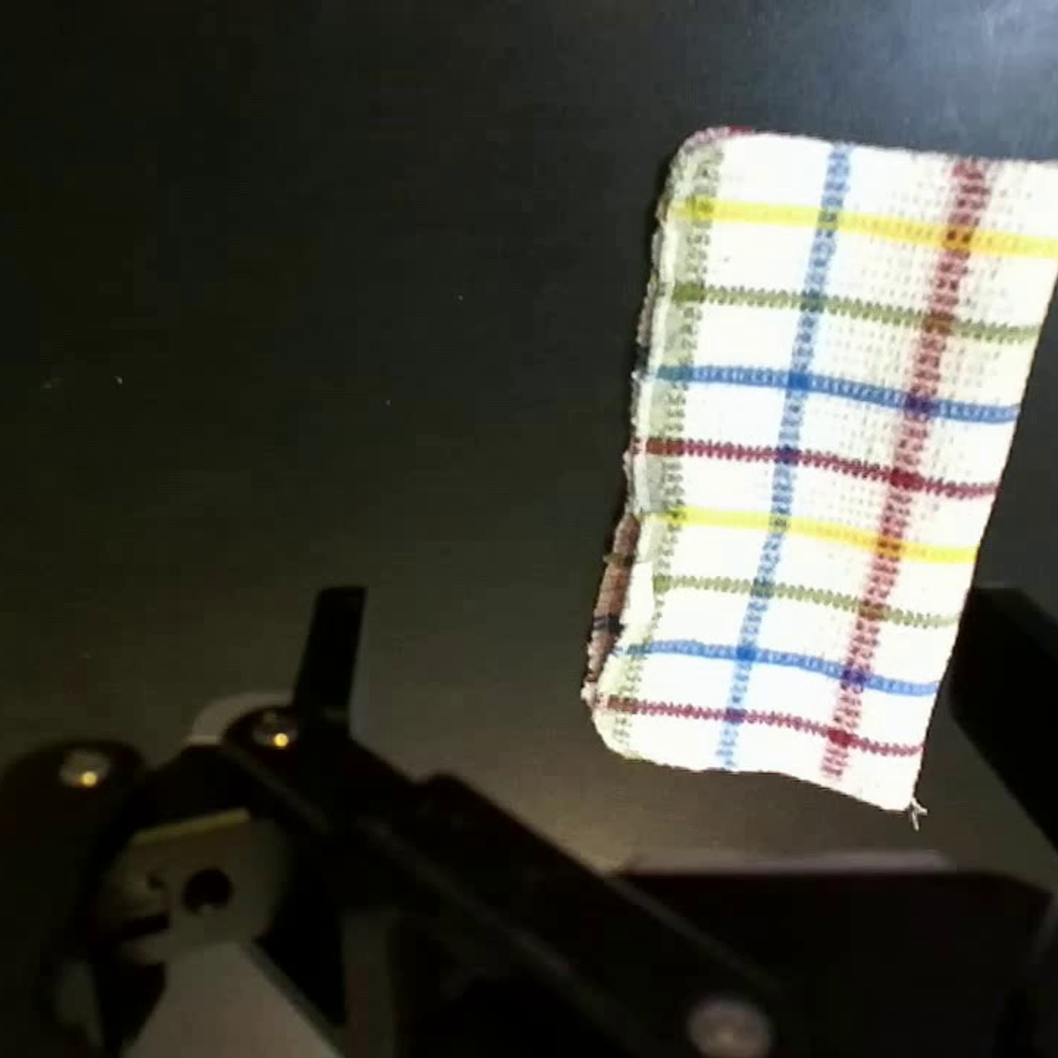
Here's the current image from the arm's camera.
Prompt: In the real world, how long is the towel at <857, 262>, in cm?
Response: The real-world length of the towel at <857, 262> comes to approximately 24.6 centimetres.

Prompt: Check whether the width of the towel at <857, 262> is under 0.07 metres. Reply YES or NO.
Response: NO

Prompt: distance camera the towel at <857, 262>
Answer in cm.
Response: From where the picture was taken, the towel at <857, 262> is about 38.0 centimetres away.

